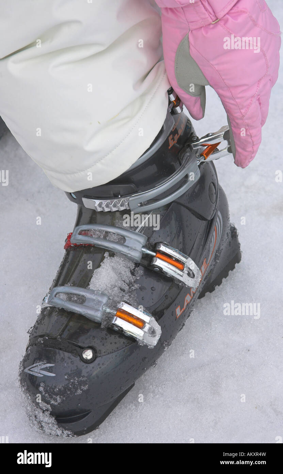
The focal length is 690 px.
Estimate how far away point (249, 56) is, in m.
0.682
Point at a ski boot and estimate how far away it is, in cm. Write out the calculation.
Pixel: (131, 274)
Edges: (53, 416), (223, 127)
Span in pixels = √((223 - 53)² + (416 - 127)²) = 335 px
Real span ≈ 37.1 cm
Depth = focal length · real span / span in pixels = 690 · 37.1 / 335 = 76.4 cm
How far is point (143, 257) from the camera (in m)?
0.772
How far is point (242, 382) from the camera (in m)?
0.839
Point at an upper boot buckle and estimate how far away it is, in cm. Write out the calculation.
Pixel: (176, 265)
Edges: (155, 250), (200, 281)
Span in pixels = √((200 - 155)² + (281 - 250)²) = 55 px
Real span ≈ 6.0 cm
Depth = focal length · real span / span in pixels = 690 · 6.0 / 55 = 75.3 cm
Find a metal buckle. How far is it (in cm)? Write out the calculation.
Pixel: (139, 248)
Edges: (75, 227), (200, 275)
Span in pixels = √((200 - 75)² + (275 - 227)²) = 134 px
Real span ≈ 15.0 cm
Depth = focal length · real span / span in pixels = 690 · 15.0 / 134 = 77.2 cm
